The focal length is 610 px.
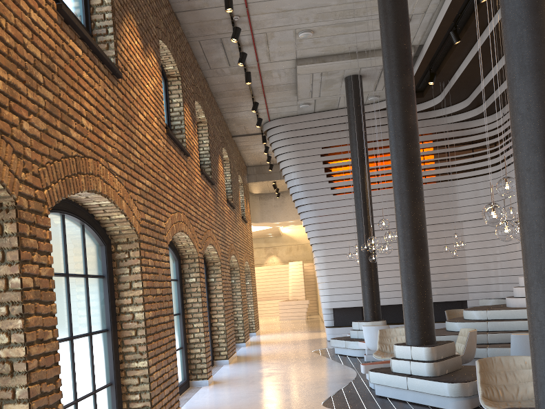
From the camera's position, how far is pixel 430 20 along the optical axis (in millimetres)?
11573

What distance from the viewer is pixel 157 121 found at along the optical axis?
8063 mm

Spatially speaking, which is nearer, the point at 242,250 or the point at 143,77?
the point at 143,77

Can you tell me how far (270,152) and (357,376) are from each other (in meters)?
12.0

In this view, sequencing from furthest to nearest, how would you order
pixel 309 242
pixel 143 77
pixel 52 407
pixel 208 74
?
1. pixel 309 242
2. pixel 208 74
3. pixel 143 77
4. pixel 52 407

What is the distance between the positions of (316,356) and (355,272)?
372cm

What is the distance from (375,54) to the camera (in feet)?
41.7

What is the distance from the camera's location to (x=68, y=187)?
4.61 metres

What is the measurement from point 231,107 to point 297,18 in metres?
4.91

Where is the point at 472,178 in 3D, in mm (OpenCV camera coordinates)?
(4933, -617, 15553)

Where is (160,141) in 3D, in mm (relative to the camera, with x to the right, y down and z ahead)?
(-1487, -832, 8112)

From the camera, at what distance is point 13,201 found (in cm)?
371

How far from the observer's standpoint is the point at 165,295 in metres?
7.53

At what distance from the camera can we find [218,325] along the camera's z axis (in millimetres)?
12914

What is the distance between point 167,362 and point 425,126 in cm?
1112

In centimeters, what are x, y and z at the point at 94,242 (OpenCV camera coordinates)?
(-183, 38, 615)

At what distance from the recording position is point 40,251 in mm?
3994

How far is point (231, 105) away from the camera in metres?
15.4

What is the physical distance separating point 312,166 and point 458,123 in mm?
3818

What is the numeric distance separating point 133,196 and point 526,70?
13.6ft

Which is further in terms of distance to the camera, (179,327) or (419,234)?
(179,327)

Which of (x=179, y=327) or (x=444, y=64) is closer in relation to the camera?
(x=179, y=327)

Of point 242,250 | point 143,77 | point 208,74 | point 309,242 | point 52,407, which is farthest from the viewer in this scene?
point 309,242
